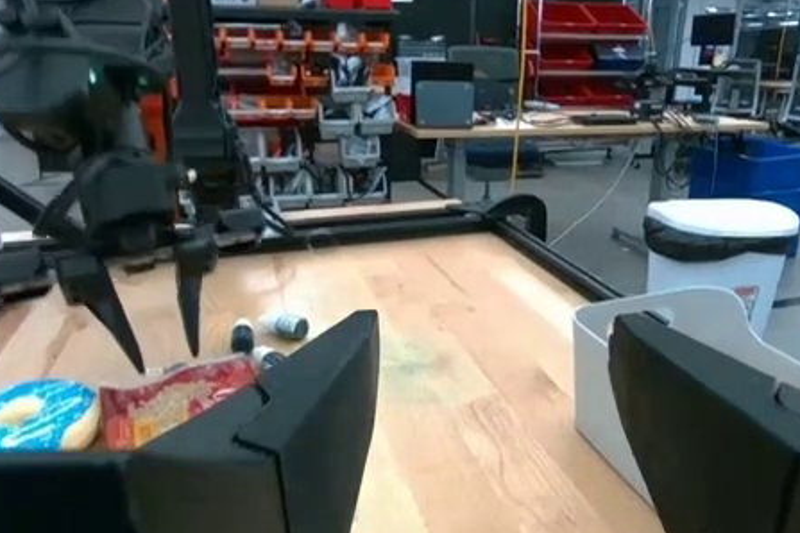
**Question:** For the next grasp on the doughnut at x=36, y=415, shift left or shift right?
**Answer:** left

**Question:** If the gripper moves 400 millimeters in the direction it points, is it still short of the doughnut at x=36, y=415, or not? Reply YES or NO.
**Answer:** NO.

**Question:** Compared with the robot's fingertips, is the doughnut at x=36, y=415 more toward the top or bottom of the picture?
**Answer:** Bottom.

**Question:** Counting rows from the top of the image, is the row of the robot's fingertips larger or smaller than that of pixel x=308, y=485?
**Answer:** Smaller.

